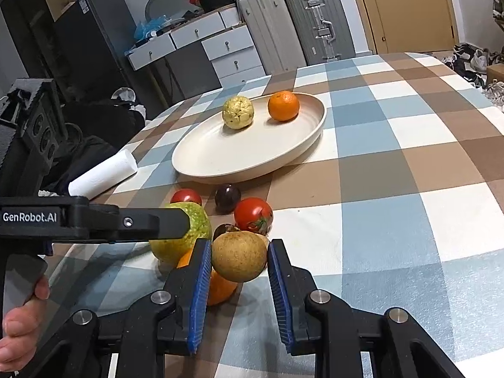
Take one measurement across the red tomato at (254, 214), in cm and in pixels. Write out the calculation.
Real size ≈ 3.1 cm
Edge pixels: (234, 210), (272, 218)
Size in pixels = sqrt((272 - 234)^2 + (218 - 210)^2) = 39 px
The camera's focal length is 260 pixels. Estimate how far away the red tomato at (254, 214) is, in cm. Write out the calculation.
Depth = focal length * real size / size in pixels = 260 * 3.1 / 39 = 20.7 cm
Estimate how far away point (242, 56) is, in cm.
183.7
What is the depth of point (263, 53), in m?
1.783
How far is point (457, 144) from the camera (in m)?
0.194
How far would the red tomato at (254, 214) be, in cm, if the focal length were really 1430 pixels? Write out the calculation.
Depth = focal length * real size / size in pixels = 1430 * 3.1 / 39 = 113.7 cm
